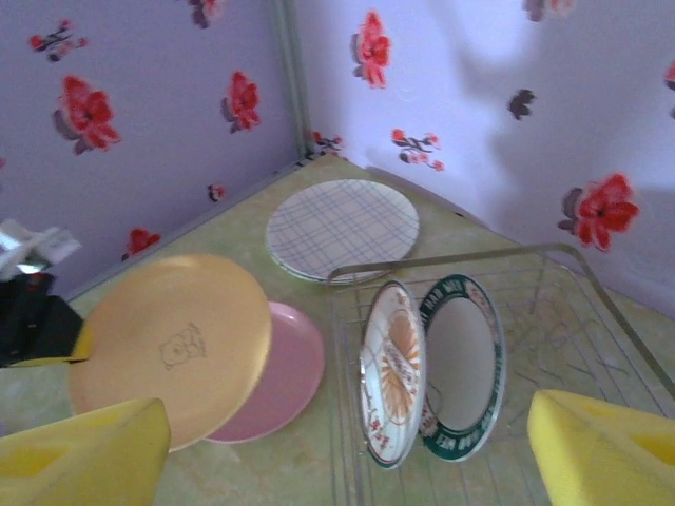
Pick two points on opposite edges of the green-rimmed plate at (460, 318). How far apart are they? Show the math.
Real size ≈ 17.0 cm
Opposite edges: (462, 275), (462, 460)
Apparent size = 460 − 275 = 185 px
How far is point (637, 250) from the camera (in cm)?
52.4
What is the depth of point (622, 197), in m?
0.503
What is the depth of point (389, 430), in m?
0.407
